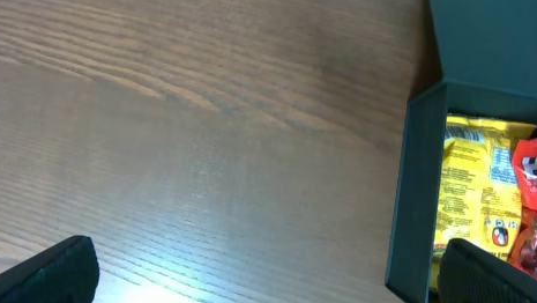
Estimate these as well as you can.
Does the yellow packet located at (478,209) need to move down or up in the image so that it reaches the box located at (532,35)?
Up
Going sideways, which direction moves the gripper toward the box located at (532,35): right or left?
Right
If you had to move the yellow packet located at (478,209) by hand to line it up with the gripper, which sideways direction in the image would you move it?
Left
